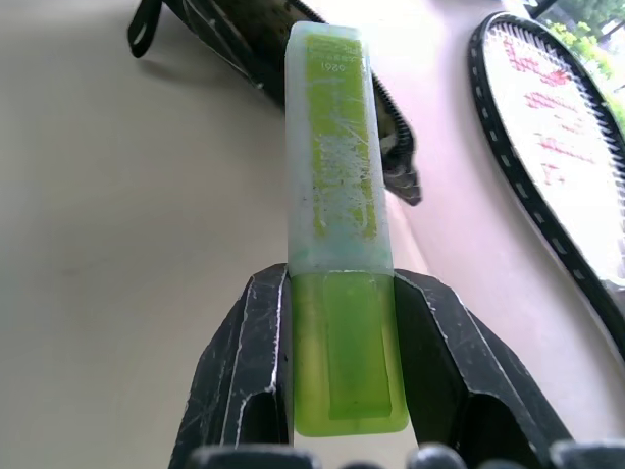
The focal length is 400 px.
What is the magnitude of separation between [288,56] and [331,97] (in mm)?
19

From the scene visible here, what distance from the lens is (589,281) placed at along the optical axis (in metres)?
0.325

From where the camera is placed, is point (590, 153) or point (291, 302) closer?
point (291, 302)

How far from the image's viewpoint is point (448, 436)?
0.205 ft

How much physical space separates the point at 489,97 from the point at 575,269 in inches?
6.58

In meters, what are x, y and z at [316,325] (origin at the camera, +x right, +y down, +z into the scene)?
(0.001, 0.019, 0.083)

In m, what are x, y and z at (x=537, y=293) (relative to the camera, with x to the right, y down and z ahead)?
(0.181, 0.047, 0.322)

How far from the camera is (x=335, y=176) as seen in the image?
9.7 cm

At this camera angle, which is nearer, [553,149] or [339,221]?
[339,221]

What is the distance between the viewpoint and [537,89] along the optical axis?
421 mm

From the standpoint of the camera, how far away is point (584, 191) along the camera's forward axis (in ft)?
1.243

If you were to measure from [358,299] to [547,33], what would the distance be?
0.509 m

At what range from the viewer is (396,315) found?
0.086 metres

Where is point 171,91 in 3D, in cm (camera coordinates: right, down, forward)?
(-8.6, -8.7, 24.3)

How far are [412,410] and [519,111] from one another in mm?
395

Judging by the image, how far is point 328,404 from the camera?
0.251 feet

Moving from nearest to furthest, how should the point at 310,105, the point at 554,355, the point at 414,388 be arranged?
the point at 414,388 < the point at 310,105 < the point at 554,355

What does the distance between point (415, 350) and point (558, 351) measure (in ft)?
0.972

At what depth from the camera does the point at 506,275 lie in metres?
0.315

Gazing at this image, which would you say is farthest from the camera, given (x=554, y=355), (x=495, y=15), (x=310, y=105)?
(x=495, y=15)

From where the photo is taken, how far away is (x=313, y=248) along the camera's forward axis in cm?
9.0

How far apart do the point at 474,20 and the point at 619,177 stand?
8.80 inches

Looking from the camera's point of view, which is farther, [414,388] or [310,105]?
[310,105]
